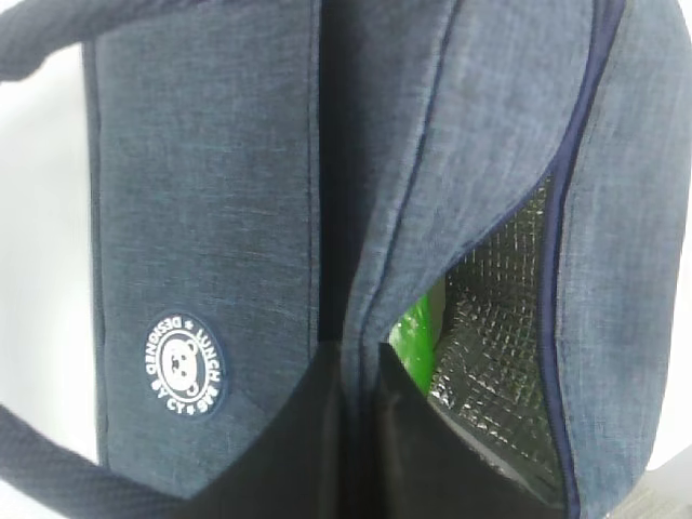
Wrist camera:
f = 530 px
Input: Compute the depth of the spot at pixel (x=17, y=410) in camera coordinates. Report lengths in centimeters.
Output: Around 23.4 centimeters.
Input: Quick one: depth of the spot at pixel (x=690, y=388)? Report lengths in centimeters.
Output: Around 59.5 centimeters.
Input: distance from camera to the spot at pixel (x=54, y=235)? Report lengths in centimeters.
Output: Around 23.7 centimeters.
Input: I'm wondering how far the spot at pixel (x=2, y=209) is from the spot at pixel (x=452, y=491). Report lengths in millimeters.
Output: Around 228 millimeters.
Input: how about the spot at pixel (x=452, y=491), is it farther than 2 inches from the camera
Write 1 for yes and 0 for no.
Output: 1
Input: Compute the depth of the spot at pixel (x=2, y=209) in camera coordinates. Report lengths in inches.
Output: Around 8.9 inches.
